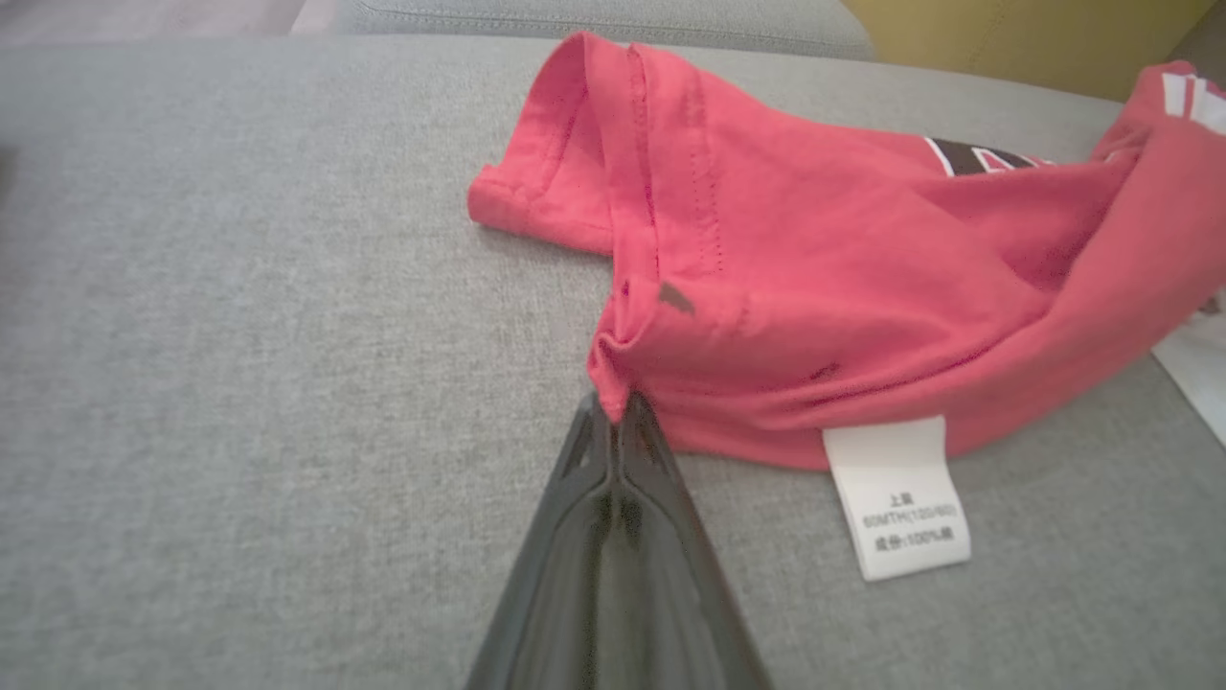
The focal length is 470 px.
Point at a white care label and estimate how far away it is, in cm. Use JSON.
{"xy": [904, 514], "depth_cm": 9.8}
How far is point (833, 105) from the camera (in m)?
0.223
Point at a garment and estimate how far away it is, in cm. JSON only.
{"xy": [862, 286], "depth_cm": 11.1}
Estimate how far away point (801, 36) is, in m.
0.450
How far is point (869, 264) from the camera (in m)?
0.110
